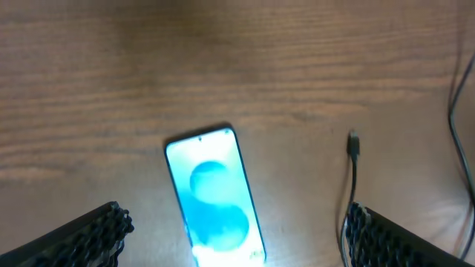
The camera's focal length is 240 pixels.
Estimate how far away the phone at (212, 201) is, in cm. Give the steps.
Real size ≈ 7.4 cm
Opposite edges: (181, 210), (250, 192)
Size in the image = √((250 − 181)² + (210 − 192)²) = 71 px
Depth = focal length × real size ÷ size in the image = 240 × 7.4 ÷ 71 = 25.0 cm
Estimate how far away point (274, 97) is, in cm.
27.2
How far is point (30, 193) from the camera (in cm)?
22.0
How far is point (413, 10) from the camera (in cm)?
31.5
